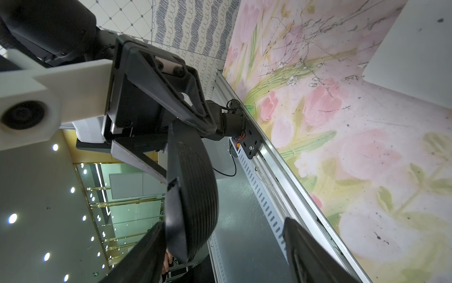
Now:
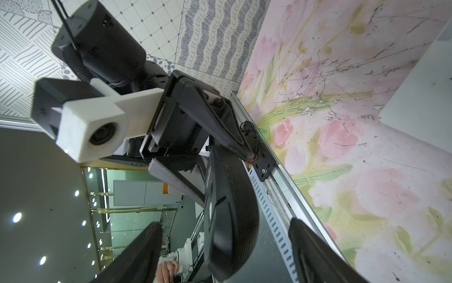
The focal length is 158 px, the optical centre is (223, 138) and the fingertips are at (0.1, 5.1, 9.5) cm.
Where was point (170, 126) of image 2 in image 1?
[125, 103]
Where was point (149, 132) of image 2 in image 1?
[106, 112]
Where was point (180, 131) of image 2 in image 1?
[141, 108]
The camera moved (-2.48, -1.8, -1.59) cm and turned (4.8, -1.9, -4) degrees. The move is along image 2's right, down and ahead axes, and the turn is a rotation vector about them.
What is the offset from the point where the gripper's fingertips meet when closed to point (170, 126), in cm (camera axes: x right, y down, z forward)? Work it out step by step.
In image 1: (125, 103)
Lens distortion: small
Without the rotation = (125, 103) rotated by (-4.8, 1.9, 4) degrees = (136, 111)
Parallax in x = 136 - 170 = -34 px
Pixels from centre = 136 - 223 = -87 px
Depth = (focal length * move right - pixels from centre * move ahead) / parallax = (158 * (-2.48) - (-87) * (-1.59)) / (-34) = (-391.84 - 138.33) / (-34) = -530.17 / (-34) = 15.6 cm
Right of the camera ≈ -5.2 cm
Down from the camera ≈ -1.0 cm
Offset = (right, down, depth) - fingertips = (-5.2, -1.0, 15.6) - (0.1, 5.1, 9.5) = (-5.3, -6.1, 6.1) cm
Between the fingers? no
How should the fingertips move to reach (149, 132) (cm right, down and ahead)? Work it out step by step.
In image 1: (106, 112)
Lens distortion: small
Without the rotation = (106, 112) rotated by (-4.8, 1.9, 4) degrees = (117, 118)
Parallax in x = 117 - 149 = -32 px
Pixels from centre = 117 - 223 = -106 px
Depth = (focal length * move right - pixels from centre * move ahead) / parallax = (158 * (-2.48) - (-106) * (-1.59)) / (-32) = (-391.84 - 168.54) / (-32) = -560.38 / (-32) = 17.5 cm
Right of the camera = (x - centre x) * depth / focal length = (149 - 223) * 17.5 / 158 = -8.2 cm
Down from the camera = (y - centre y) * depth / focal length = (132 - 138) * 17.5 / 158 = -0.7 cm
Offset = (right, down, depth) - fingertips = (-8.2, -0.7, 17.5) - (0.1, 5.1, 9.5) = (-8.3, -5.8, 8.0) cm
Between the fingers? no
